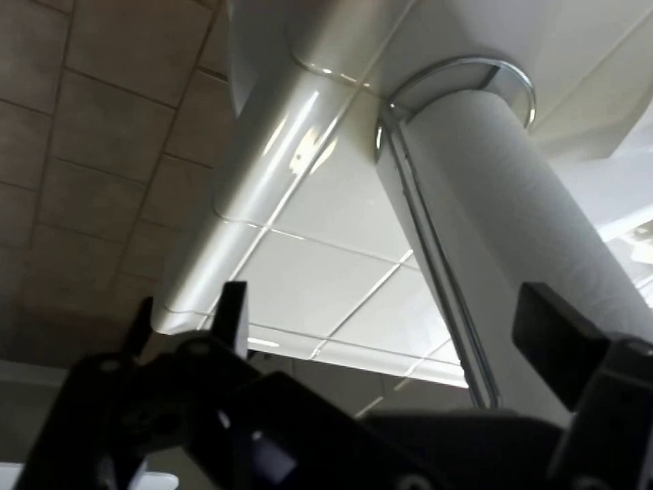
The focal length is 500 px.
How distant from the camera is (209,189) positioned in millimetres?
453

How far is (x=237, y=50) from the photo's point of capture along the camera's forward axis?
0.62 metres

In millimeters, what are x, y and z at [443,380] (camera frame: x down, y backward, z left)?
(198, -741, -169)

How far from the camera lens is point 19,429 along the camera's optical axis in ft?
6.42

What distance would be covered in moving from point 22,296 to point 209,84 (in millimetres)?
1150

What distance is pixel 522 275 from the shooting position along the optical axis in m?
0.26

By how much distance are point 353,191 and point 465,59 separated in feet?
0.45

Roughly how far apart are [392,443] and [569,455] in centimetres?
2.6

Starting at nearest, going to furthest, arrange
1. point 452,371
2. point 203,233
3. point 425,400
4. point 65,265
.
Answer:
1. point 203,233
2. point 452,371
3. point 425,400
4. point 65,265

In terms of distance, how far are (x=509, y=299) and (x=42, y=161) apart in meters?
1.50

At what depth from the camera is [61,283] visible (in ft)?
5.85

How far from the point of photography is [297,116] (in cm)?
36.6

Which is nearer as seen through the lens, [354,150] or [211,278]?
[354,150]

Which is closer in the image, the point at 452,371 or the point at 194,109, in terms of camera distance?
the point at 452,371

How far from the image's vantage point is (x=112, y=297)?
73.84 inches

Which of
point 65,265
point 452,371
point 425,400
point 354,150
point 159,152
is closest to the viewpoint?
point 354,150

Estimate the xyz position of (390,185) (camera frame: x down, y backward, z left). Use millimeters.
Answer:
(-44, -373, -46)

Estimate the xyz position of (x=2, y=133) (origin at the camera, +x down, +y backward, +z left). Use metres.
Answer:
(-0.309, -1.319, 0.898)

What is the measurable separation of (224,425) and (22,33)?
1371 millimetres

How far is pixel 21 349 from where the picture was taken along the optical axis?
79.81 inches

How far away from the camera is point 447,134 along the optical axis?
1.119ft

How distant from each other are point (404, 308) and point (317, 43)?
0.35 metres

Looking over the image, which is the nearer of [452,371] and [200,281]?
[200,281]
